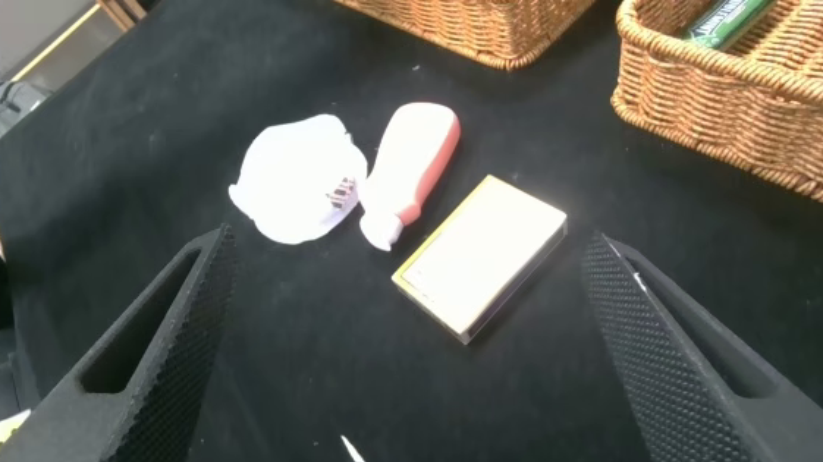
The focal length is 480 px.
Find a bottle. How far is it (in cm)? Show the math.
Position in the image: (421, 137)
Edge pixels: (376, 159), (431, 187)
Size in pixels = √((431 - 376)² + (187 - 159)²) = 62 px
Actual size ≈ 4.6 cm
Distance from the camera = focal length · actual size / size in pixels = 480 · 4.6 / 62 = 35.6 cm
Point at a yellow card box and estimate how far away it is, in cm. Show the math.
Position in the image: (473, 263)
Edge pixels: (427, 312), (532, 197)
Size in pixels = √((532 - 427)² + (312 - 197)²) = 156 px
Actual size ≈ 9.6 cm
Distance from the camera = focal length · actual size / size in pixels = 480 · 9.6 / 156 = 29.5 cm
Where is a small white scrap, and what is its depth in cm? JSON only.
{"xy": [352, 452], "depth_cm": 27.8}
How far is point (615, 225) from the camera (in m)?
0.282
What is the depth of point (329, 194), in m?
0.351
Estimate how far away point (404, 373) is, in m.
0.289
